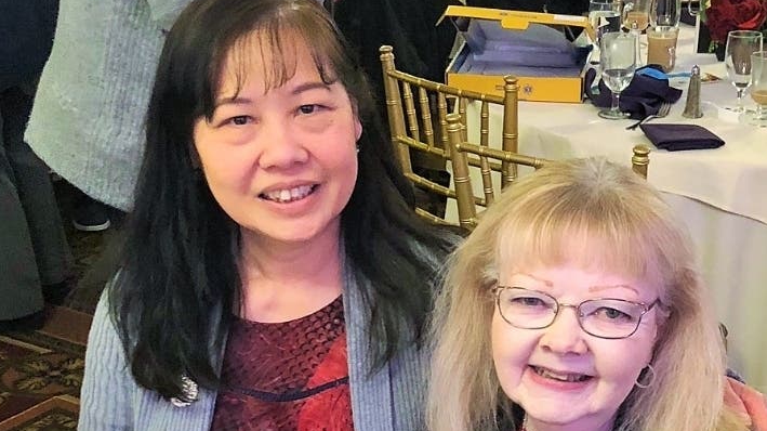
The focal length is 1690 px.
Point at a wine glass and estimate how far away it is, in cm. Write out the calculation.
Location: (617, 67)
Edge pixels: (613, 118), (620, 29)
Size in the image = √((620 − 613)² + (118 − 29)²) = 89 px
Real size ≈ 18.2 cm
Depth = focal length × real size / size in the image = 1690 × 18.2 / 89 = 345.6 cm
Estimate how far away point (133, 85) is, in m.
2.935
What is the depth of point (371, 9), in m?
4.317
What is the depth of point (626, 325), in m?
2.179
